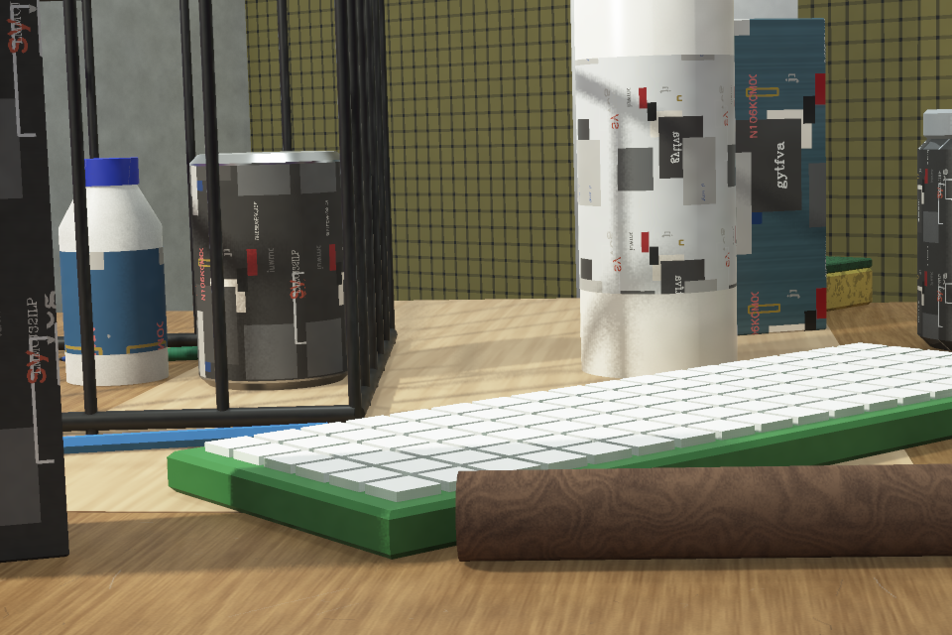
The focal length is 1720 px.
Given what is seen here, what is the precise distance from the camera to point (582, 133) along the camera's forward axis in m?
0.817

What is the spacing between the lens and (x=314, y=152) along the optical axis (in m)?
0.801

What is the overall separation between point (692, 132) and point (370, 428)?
0.267 metres

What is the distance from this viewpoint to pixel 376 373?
31.17 inches

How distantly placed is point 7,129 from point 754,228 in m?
0.552

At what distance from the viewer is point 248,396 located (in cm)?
78.7

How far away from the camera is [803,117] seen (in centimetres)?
95.5

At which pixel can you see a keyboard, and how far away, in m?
(594, 426), 0.588 m

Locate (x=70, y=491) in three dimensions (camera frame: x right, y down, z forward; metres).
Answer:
(-0.138, 0.059, 0.586)

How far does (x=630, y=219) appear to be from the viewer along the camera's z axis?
0.799m

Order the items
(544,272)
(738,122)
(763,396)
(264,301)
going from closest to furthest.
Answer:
(763,396), (264,301), (738,122), (544,272)

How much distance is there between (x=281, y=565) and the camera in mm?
482

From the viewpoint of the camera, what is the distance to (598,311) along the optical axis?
0.816 metres

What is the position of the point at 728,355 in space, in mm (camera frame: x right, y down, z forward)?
(120, 18, 819)

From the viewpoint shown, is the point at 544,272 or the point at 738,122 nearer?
the point at 738,122

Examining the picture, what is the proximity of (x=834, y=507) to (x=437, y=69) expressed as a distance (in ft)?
11.406

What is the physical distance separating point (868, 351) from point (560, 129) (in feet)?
9.684

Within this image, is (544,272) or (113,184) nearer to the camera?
(113,184)
